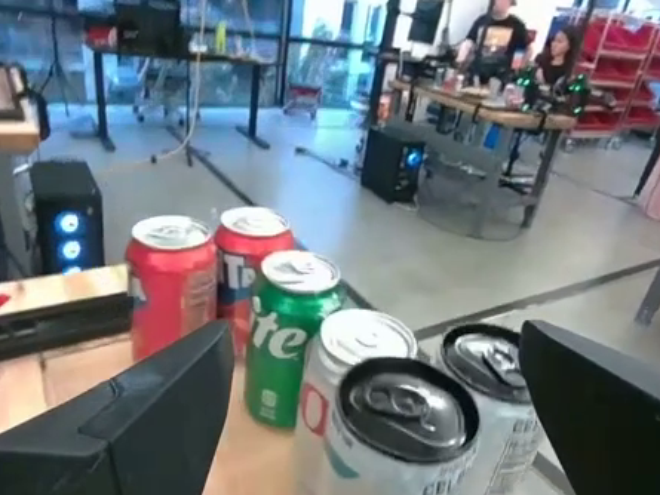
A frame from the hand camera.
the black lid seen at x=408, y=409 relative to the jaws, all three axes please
13 mm to the right, 56 mm down and 49 mm forward from the fingertips.
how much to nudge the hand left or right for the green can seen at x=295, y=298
Estimate: 41 mm to the left.
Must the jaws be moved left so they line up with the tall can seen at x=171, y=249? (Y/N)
Y
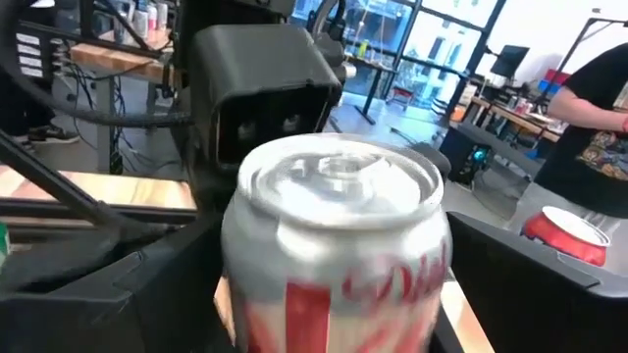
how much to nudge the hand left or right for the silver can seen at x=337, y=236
Estimate: 5 mm to the left.
